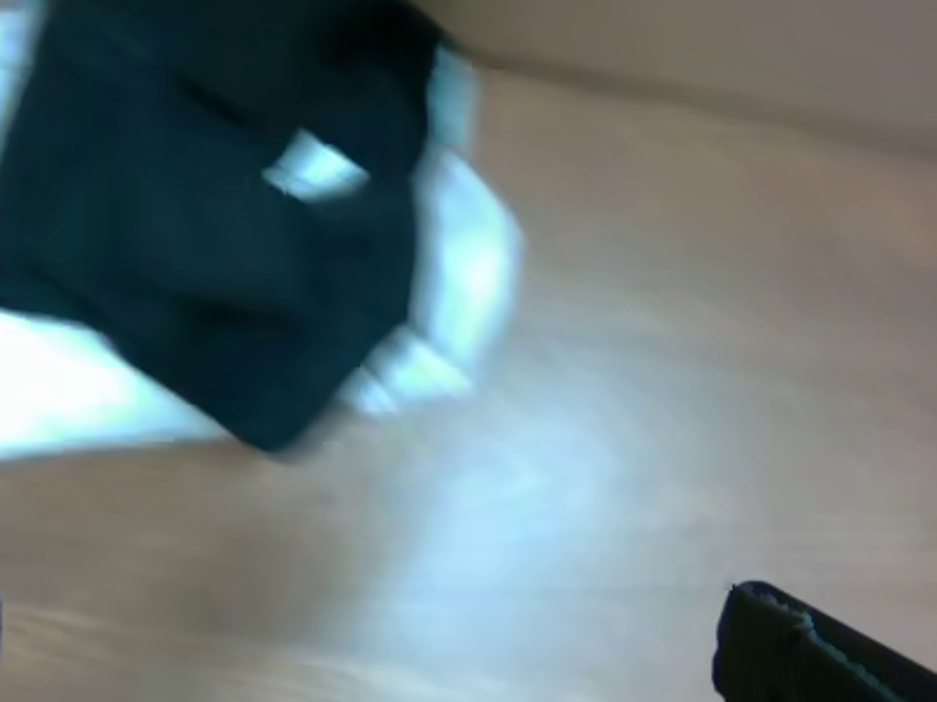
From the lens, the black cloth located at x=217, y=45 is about 32.2 cm away.
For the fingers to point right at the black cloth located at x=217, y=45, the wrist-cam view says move up.
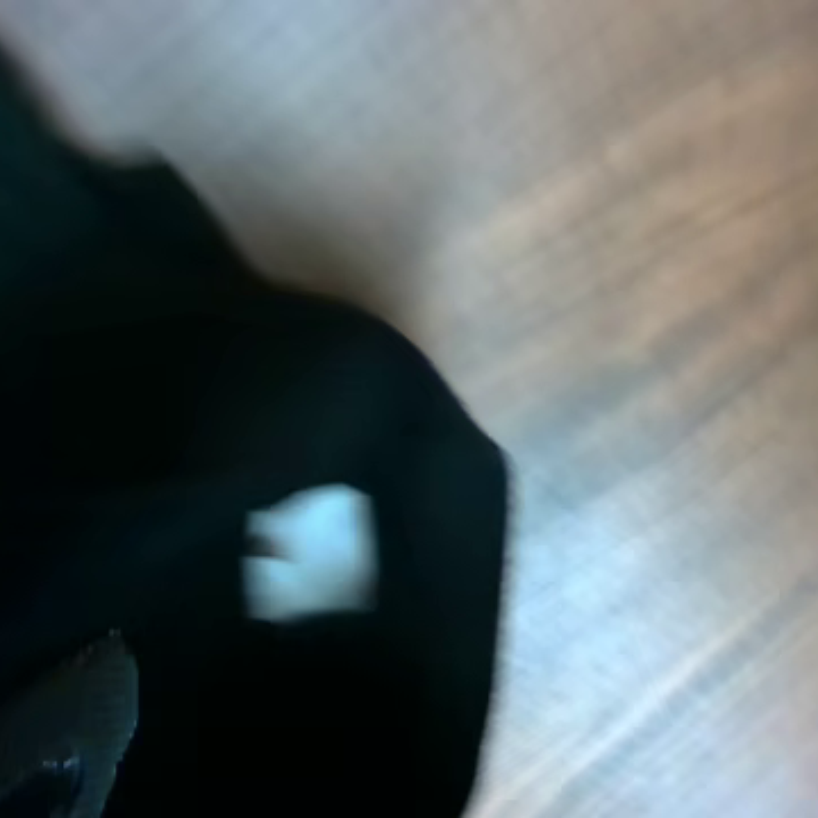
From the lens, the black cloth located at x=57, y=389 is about 17.6 cm away.
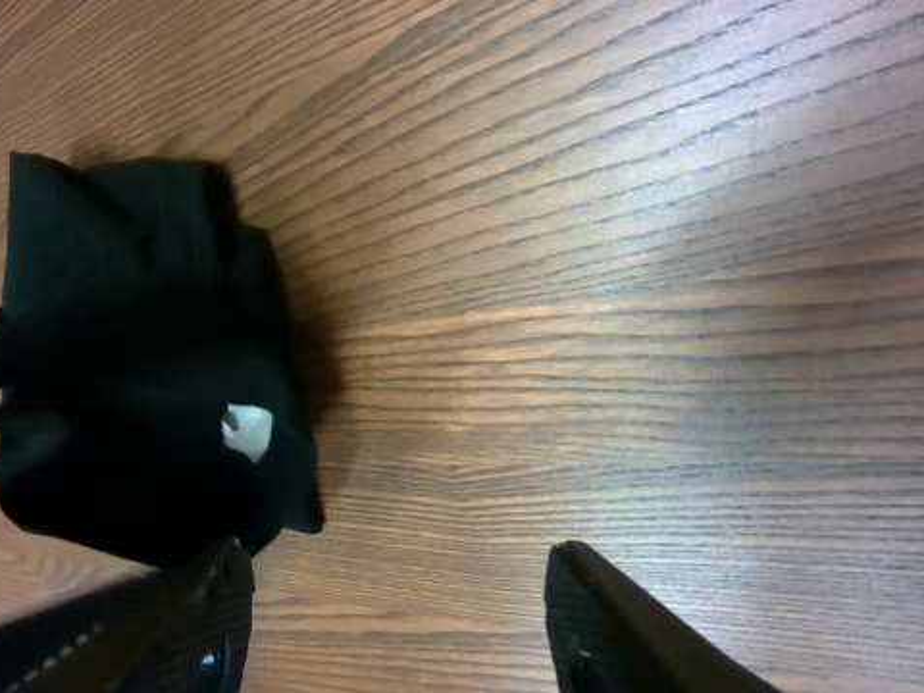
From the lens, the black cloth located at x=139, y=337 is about 29.2 cm away.
